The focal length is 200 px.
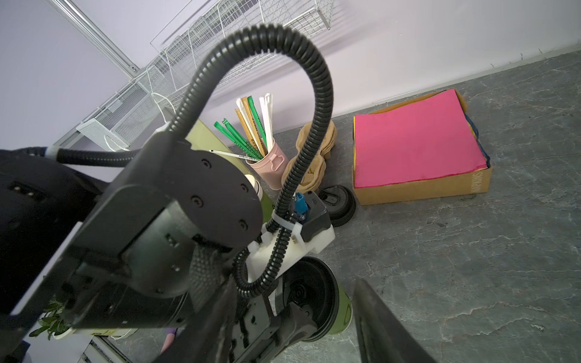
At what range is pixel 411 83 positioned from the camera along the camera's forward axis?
0.56 metres

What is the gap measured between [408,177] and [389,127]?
0.13 metres

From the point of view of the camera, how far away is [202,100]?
9.9 centimetres

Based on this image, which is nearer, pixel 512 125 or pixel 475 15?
pixel 512 125

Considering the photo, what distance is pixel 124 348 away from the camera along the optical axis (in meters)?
0.53

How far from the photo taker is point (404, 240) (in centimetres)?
35.1

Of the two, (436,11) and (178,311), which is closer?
(178,311)

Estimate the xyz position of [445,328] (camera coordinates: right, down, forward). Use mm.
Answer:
(199, 189, 267)

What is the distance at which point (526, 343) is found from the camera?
0.23m

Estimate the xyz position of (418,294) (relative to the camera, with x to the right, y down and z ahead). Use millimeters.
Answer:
(184, 166, 301)

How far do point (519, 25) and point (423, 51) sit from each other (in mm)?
171

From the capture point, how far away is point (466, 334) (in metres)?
0.26

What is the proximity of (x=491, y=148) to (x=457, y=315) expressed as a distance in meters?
0.28

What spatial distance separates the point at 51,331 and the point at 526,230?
91.1 centimetres

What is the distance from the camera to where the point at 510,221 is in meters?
0.30

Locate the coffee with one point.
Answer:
[341, 311]

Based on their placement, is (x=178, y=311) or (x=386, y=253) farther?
(x=386, y=253)

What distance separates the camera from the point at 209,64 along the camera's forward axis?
0.09 meters
